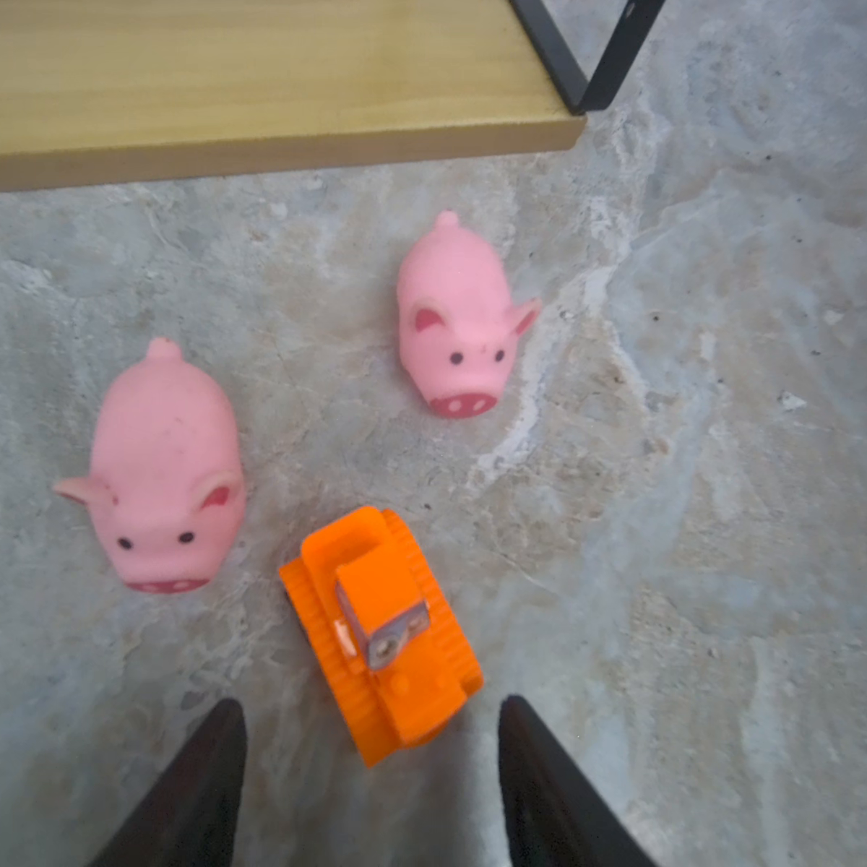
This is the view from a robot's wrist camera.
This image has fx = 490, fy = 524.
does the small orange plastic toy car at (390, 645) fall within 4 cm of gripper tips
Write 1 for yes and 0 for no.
1
